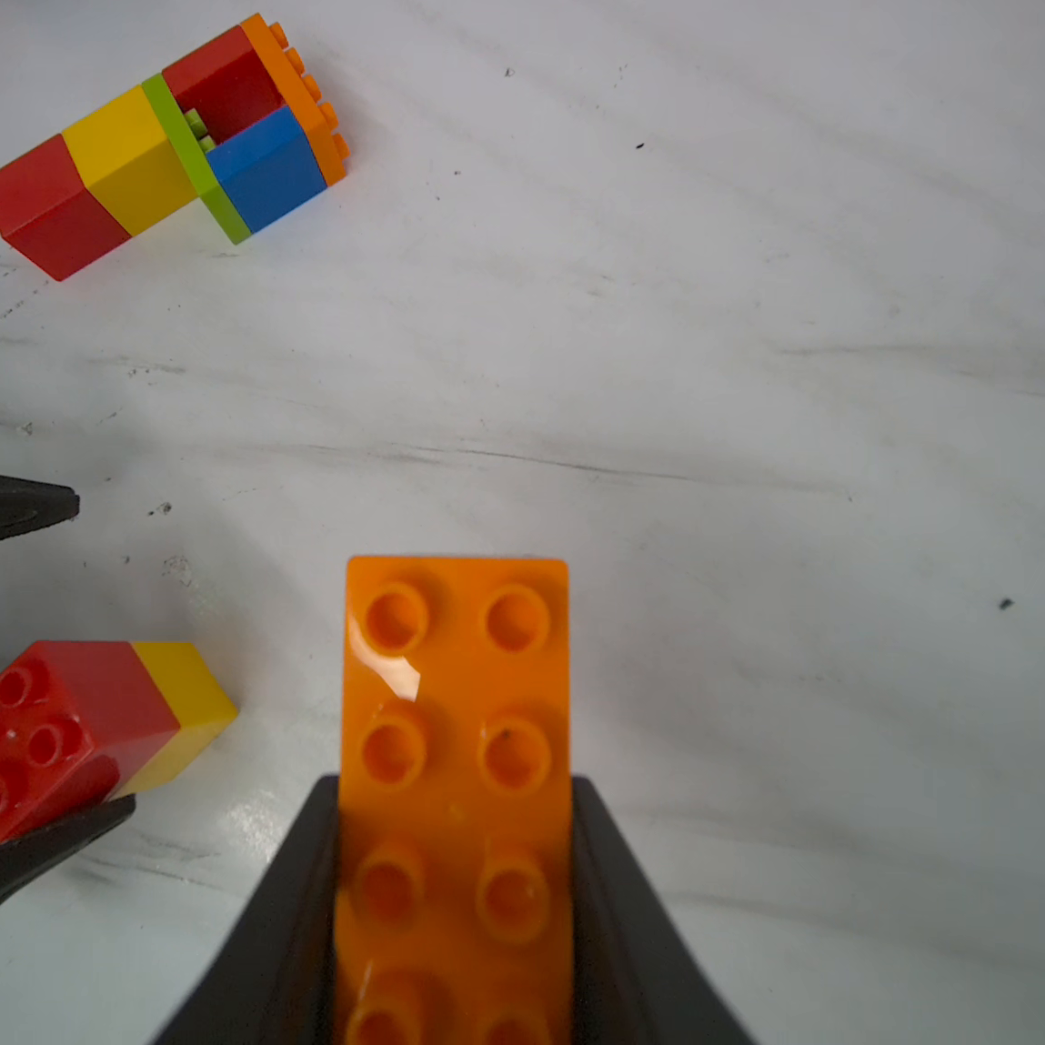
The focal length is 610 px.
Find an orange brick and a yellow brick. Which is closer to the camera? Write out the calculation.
Orange brick: pixel (456, 804), depth ≈ 7.8 cm
Yellow brick: pixel (122, 152), depth ≈ 24.4 cm
Depths: 7.8 < 24.4
Closer to the camera: orange brick
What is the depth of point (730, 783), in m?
0.198
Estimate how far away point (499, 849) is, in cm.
7.6
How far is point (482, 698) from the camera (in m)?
0.080
